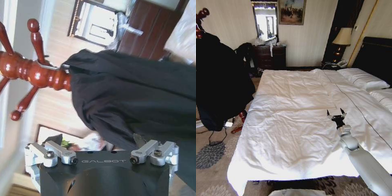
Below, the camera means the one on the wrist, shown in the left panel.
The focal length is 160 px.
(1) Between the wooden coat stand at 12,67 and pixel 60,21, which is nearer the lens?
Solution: The wooden coat stand at 12,67
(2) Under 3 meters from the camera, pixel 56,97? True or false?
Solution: False
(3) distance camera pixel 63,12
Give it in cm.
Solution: Approximately 316.4 centimeters
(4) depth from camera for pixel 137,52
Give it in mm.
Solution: Approximately 2939 millimeters
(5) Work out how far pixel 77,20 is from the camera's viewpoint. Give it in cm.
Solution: Approximately 316.2 centimeters
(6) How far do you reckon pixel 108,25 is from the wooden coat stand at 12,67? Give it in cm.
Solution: Approximately 307.7 centimeters
